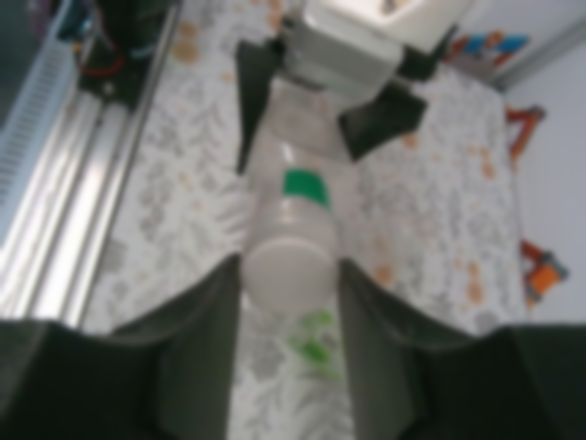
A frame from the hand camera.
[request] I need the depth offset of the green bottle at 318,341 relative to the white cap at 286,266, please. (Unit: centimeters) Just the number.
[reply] 28.1
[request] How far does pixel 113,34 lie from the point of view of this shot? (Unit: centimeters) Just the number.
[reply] 43.7
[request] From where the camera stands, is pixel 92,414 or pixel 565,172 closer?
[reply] pixel 92,414
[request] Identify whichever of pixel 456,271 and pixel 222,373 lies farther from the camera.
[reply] pixel 456,271
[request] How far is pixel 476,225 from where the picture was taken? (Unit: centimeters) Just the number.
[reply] 67.0
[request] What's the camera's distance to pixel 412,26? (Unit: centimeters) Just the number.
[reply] 12.9
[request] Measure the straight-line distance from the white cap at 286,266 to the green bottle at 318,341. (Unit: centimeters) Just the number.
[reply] 30.9
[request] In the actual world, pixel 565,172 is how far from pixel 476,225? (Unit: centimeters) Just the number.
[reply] 22.1
